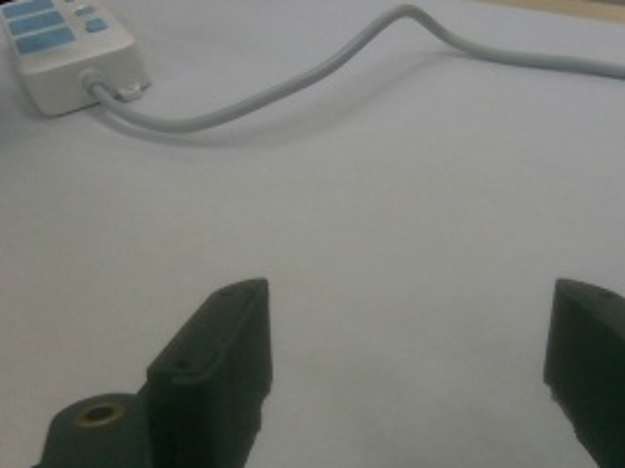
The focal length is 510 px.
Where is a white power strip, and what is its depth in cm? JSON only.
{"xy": [73, 40], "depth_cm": 31.8}
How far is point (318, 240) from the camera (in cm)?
22.1
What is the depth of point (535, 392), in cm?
16.6
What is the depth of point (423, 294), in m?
0.197
